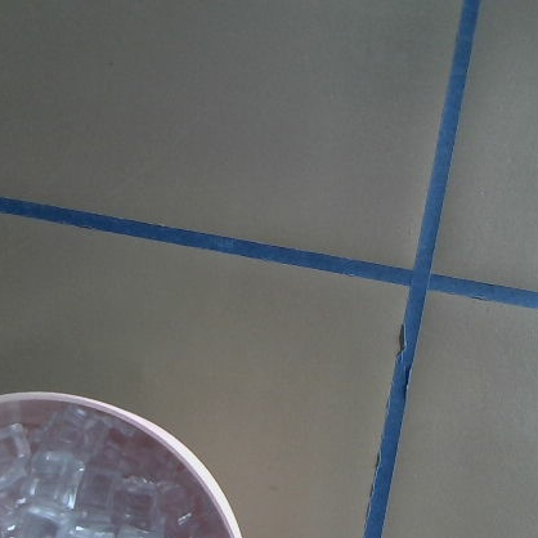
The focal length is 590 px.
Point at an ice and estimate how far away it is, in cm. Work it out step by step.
Location: (55, 473)
Edge pixels: (47, 501), (61, 451)
Size in the image = sqrt((61 - 47)^2 + (501 - 451)^2) = 52 px
Physical size ≈ 2.6 cm
Distance from the camera = focal length * physical size / size in the image = 590 * 2.6 / 52 = 29.5 cm
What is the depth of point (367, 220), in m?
0.368
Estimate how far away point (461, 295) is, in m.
0.360
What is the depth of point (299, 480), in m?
0.359
